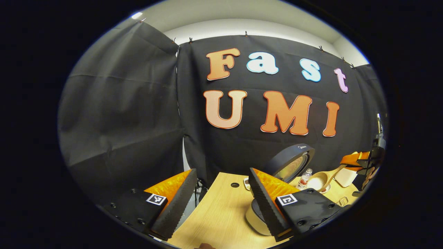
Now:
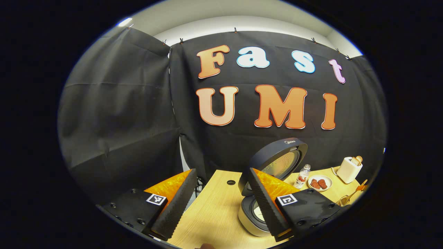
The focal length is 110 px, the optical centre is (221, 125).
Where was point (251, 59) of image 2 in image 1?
[261, 65]
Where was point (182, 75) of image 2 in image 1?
[190, 75]
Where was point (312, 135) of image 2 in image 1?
[314, 141]
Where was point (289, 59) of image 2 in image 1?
[297, 67]
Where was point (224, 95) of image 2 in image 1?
[233, 99]
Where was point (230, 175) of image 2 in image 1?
[234, 177]
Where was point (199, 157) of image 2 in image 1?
[201, 159]
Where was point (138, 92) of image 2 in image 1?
[145, 89]
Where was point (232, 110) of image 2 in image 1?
[239, 114]
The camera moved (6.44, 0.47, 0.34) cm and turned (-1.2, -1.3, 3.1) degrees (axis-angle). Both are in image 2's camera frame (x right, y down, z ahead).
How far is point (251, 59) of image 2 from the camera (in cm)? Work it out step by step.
Match in image 1: (261, 65)
Lens distortion: too large to triangulate
Depth ~ 65.3 cm
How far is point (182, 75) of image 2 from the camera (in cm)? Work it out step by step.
Match in image 1: (190, 75)
Lens distortion: too large to triangulate
Depth ~ 86.8 cm
